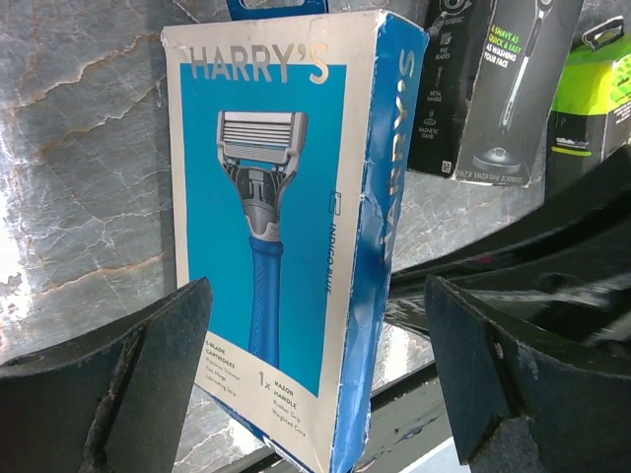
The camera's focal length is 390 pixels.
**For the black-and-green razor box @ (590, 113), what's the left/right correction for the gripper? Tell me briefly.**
For the black-and-green razor box @ (590, 113): 244 mm to the right.

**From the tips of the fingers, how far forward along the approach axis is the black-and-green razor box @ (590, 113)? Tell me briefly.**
Something like 224 mm.

